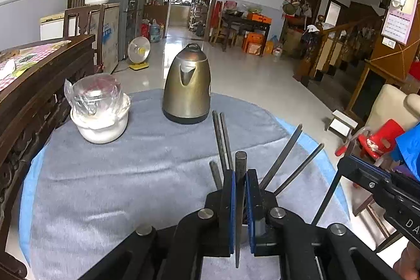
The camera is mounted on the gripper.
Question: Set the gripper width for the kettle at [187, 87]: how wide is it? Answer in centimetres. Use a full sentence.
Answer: The kettle at [187, 87] measures 13.7 cm across.

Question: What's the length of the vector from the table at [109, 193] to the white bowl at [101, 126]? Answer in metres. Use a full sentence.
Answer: The distance separating the table at [109, 193] and the white bowl at [101, 126] is roughly 0.160 m.

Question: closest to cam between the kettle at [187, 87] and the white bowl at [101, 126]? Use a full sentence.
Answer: Of the kettle at [187, 87] and the white bowl at [101, 126], nearest the camera position is the white bowl.

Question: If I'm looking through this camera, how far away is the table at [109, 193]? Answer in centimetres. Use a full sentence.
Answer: The table at [109, 193] sits 33.9 cm from the camera.

